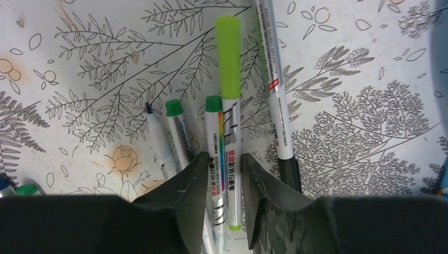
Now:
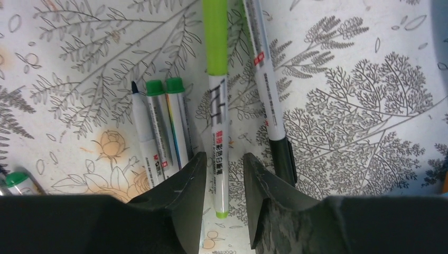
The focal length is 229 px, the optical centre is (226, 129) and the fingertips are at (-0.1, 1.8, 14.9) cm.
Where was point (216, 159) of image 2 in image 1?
[228, 175]
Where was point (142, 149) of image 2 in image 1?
[156, 165]
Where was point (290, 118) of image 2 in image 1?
[298, 138]
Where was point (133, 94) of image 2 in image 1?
[148, 112]
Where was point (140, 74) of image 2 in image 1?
[156, 93]
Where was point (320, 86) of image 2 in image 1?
[327, 109]
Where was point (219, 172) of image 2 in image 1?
[231, 188]
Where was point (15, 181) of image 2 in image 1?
[25, 194]
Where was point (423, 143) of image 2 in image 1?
[419, 162]
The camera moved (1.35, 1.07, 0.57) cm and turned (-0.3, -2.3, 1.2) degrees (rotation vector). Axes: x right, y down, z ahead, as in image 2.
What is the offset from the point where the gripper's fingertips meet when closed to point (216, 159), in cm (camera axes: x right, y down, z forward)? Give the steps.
Same point in image 1: (228, 175)
Lens distortion: small
Without the rotation = (228, 175) rotated by (0.3, 2.3, -1.2) degrees = (238, 174)
Parallax in x = 238 - 216 = 22 px
Pixels from centre = 238 - 226 = 12 px
Depth = (focal length * move right - pixels from centre * move ahead) / parallax = (229 * 1.35 - 12 * 0.57) / 22 = (309.15 - 6.84) / 22 = 302.31 / 22 = 13.7 cm
Right of the camera = (x - centre x) * depth / focal length = (216 - 226) * 13.7 / 229 = -0.6 cm
Down from the camera = (y - centre y) * depth / focal length = (159 - 129) * 13.7 / 229 = 1.8 cm
From the fingertips = (right, down, depth) - fingertips = (-0.6, 1.8, 13.7) - (-0.1, 1.8, 14.9) = (-0.5, 0.0, -1.2) cm
Between the fingers? yes
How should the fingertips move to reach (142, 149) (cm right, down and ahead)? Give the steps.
Same point in image 1: (156, 165)
Lens distortion: small
Without the rotation = (156, 165) rotated by (0.3, 2.3, -1.2) degrees = (167, 165)
Parallax in x = 167 - 142 = 25 px
Pixels from centre = 167 - 226 = -59 px
Depth = (focal length * move right - pixels from centre * move ahead) / parallax = (229 * 1.35 - (-59) * 0.57) / 25 = (309.15 - (-33.63)) / 25 = 342.78 / 25 = 13.7 cm
Right of the camera = (x - centre x) * depth / focal length = (142 - 226) * 13.7 / 229 = -5.0 cm
Down from the camera = (y - centre y) * depth / focal length = (149 - 129) * 13.7 / 229 = 1.2 cm
From the fingertips = (right, down, depth) - fingertips = (-5.0, 1.2, 13.7) - (-0.1, 1.8, 14.9) = (-4.9, -0.6, -1.2) cm
Between the fingers? maybe
